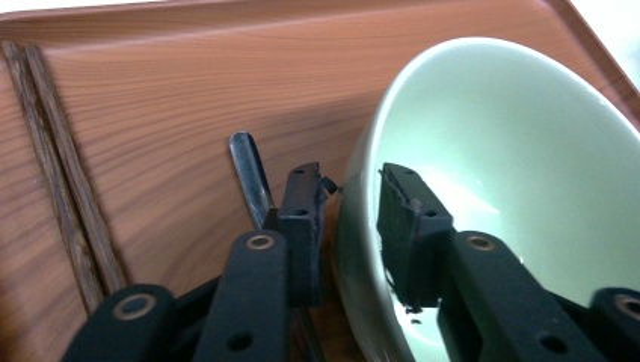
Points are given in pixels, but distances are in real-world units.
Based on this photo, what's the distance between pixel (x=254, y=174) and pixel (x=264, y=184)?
0.6 cm.
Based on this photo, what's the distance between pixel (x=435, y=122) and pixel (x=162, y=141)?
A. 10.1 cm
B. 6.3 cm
A.
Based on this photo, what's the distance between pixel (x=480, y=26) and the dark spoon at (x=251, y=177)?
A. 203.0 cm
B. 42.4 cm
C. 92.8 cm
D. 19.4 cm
D.
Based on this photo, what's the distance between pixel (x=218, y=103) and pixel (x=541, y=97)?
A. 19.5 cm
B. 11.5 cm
B.
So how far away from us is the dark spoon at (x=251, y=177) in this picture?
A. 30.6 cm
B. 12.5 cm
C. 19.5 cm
B.
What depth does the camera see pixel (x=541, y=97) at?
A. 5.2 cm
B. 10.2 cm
B.
